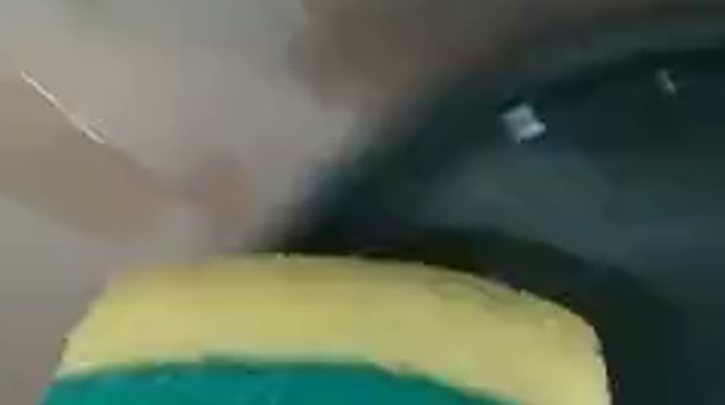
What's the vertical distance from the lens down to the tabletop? Approx. 0.184 metres
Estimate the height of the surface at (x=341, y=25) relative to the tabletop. Approx. 0.000 metres
